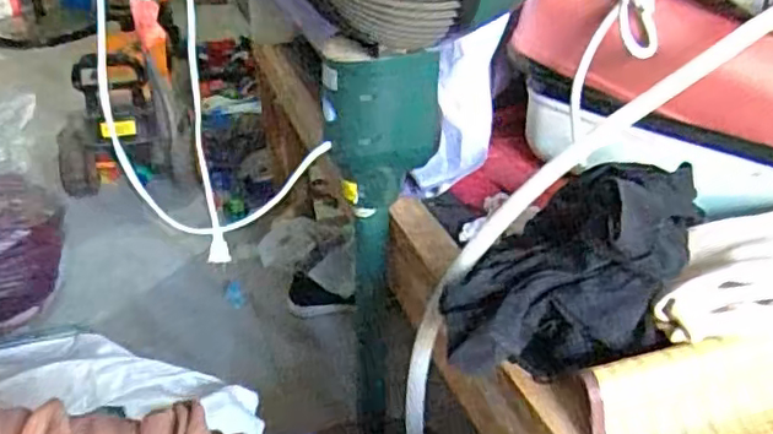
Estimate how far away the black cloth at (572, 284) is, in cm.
63.9
